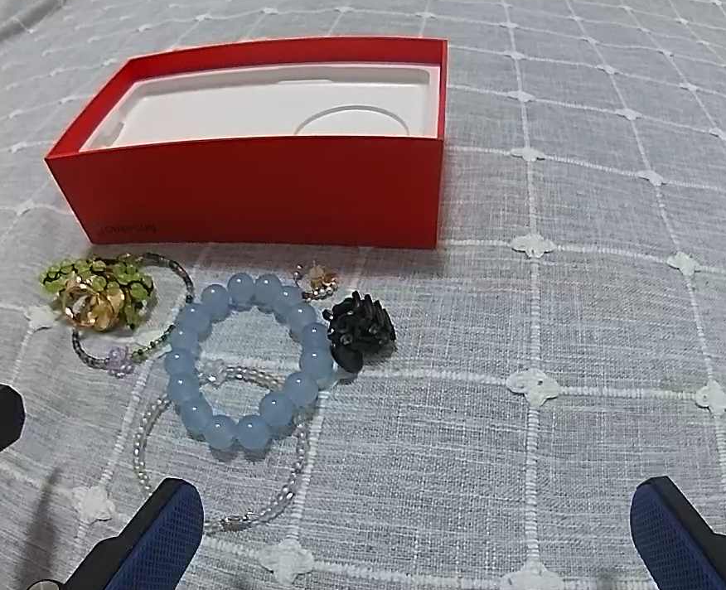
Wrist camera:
Q1. What is the direct line distance between pixel (24, 129) and pixel (273, 589), in inches?
A1. 15.5 inches

Q2. How far into the scene is pixel (273, 589), counting from the camera, in inches?
A2. 5.1 inches

Q3. In this picture, how far from the camera is pixel (358, 481), in inches?
A3. 5.9 inches

Q4. Which is the more distant of pixel (555, 155) and pixel (341, 406)?
A4. pixel (555, 155)

Q5. What distance separates pixel (505, 515) from the camera, in inches?
A5. 5.5 inches

